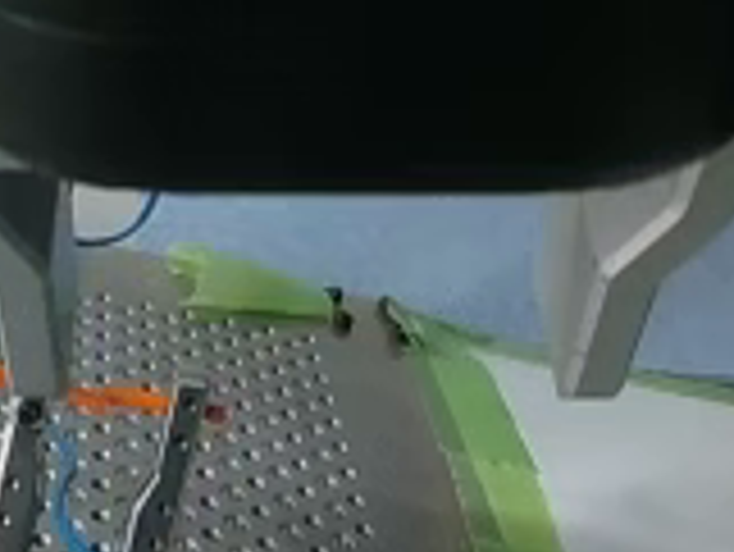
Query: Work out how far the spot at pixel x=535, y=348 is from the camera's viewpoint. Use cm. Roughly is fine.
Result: roughly 76 cm
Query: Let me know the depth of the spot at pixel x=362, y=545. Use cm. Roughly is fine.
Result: roughly 51 cm
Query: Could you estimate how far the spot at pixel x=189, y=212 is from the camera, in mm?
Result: roughly 745 mm
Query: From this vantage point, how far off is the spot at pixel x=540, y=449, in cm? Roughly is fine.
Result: roughly 63 cm
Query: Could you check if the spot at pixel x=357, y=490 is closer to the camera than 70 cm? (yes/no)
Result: yes
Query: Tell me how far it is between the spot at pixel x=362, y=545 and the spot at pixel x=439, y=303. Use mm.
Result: roughly 257 mm
